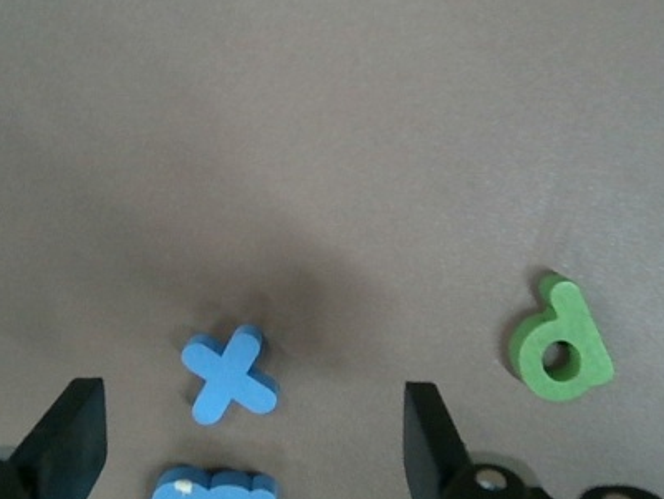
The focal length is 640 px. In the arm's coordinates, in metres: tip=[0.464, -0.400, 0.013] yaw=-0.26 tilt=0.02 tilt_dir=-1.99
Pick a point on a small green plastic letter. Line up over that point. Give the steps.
Small green plastic letter: at (562, 324)
Where the gripper would land: (256, 402)
Error right in the picture ≈ 0.085 m
Error up in the picture ≈ 0.022 m
Picture right, in the arm's axes = (cos(yaw), sin(yaw)) = (cos(-0.26), sin(-0.26)) = (0.966, -0.257)
Picture up, in the arm's axes = (-sin(yaw), cos(yaw)) = (0.257, 0.966)
Move = error right × picture right + error up × picture up = 0.085 × (0.966, -0.257) + 0.022 × (0.257, 0.966) = (0.088, -0.001) m
New position = tip + move = (0.464, -0.400) + (0.088, -0.001) = (0.552, -0.401) m
Length of the move = √(0.088² + (-0.001)²) = 0.088 m
Lined up before moving (within 0.02 m)? 0.088 ≥ 0.02, so no
